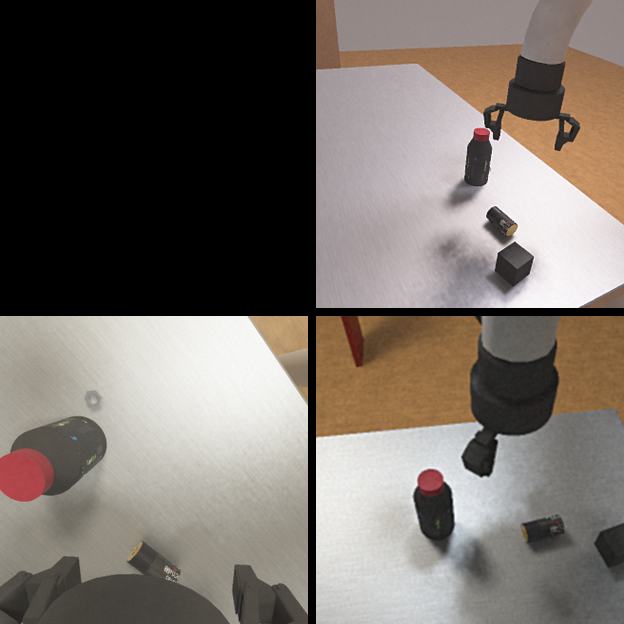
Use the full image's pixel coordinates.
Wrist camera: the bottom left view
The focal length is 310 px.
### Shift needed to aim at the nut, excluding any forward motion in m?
Slide 0.070 metres left and 0.090 metres up.

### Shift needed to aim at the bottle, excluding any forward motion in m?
Slide 0.069 metres left and 0.060 metres up.

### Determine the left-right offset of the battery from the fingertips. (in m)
It's 0.019 metres left.

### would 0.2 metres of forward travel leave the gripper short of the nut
No

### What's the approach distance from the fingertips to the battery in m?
Still 0.103 metres.

